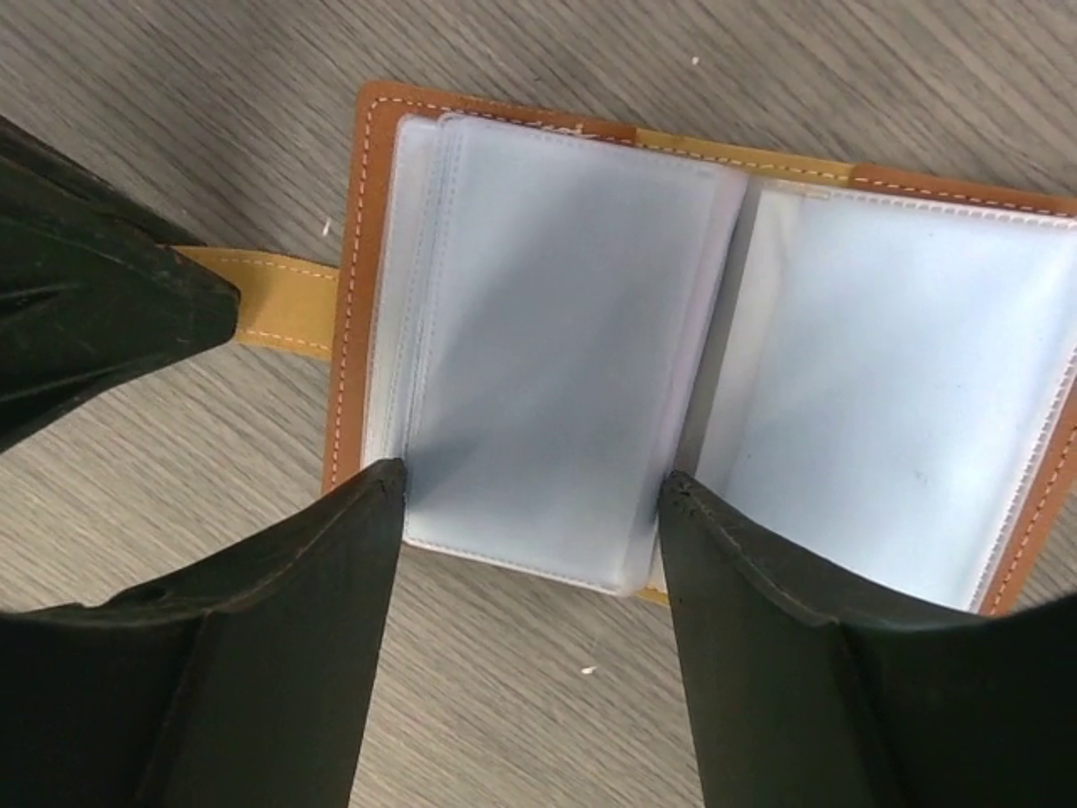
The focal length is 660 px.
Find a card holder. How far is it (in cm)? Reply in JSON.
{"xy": [562, 268], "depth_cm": 13.3}
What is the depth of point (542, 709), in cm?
17.6
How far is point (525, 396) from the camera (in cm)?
14.0
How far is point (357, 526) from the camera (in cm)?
10.8
